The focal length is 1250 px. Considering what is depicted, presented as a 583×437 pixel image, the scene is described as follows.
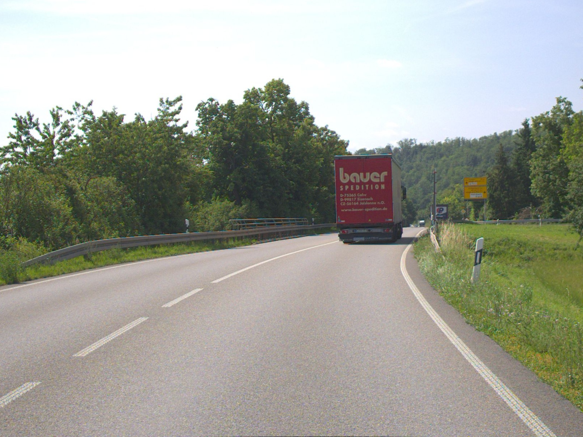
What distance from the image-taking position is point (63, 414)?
891 cm

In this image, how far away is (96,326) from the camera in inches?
603

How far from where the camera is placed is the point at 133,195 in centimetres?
5248

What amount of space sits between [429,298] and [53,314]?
241 inches

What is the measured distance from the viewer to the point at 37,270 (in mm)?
26748

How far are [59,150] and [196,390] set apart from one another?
47.5 meters

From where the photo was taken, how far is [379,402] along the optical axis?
943 centimetres

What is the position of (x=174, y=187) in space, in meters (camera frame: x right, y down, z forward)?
(-5.25, -1.38, 56.16)

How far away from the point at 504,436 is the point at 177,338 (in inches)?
250

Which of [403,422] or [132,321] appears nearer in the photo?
[403,422]

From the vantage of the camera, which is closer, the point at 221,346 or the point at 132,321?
the point at 221,346

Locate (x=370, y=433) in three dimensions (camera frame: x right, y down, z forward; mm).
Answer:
(519, 1402, 8205)

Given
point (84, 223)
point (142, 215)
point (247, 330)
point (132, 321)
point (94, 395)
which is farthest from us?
point (142, 215)

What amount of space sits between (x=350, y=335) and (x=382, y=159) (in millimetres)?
40279

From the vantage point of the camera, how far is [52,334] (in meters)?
14.4

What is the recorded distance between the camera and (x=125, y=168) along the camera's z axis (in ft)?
179

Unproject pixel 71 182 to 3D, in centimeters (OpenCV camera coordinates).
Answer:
(-805, -131, 4576)

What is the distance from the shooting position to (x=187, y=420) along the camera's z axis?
867cm

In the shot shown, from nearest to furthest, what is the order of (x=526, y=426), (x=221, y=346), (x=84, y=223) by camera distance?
(x=526, y=426) → (x=221, y=346) → (x=84, y=223)

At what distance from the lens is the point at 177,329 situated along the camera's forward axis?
48.6 feet

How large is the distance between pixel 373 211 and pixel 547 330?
131 ft

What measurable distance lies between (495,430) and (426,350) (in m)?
4.37

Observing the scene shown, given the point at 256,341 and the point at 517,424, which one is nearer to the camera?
the point at 517,424
